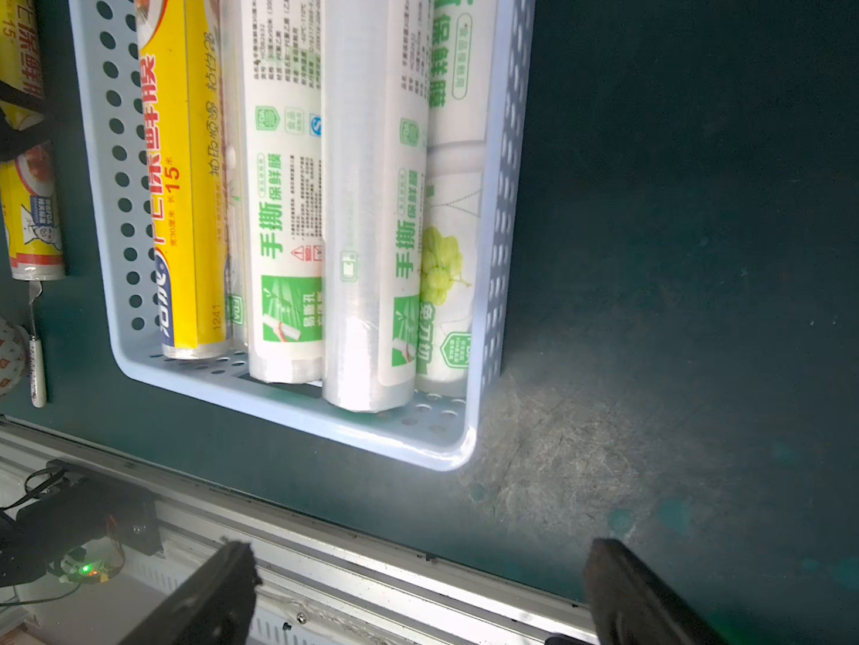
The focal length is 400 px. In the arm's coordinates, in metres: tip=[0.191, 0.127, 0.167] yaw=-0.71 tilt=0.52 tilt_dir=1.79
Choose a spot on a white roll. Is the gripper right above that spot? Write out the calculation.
White roll: at (375, 35)
Going straight down, the gripper lands at: (529, 396)
Error right in the image: about -0.054 m
Error up in the image: about 0.153 m
Image right, in the arm's axes = (cos(yaw), sin(yaw)) = (cos(-0.71), sin(-0.71)) = (0.758, -0.652)
Image up, in the arm's axes = (-sin(yaw), cos(yaw)) = (0.652, 0.758)
Move = error right * image right + error up * image up = -0.054 * (0.758, -0.652) + 0.153 * (0.652, 0.758) = (0.059, 0.151) m
Goal = tip + move = (0.191, 0.127) + (0.059, 0.151) = (0.250, 0.278) m
Distance to move = sqrt(0.059^2 + 0.151^2) = 0.162 m
Lined up (within 0.02 m)? 0.162 >= 0.02, so no
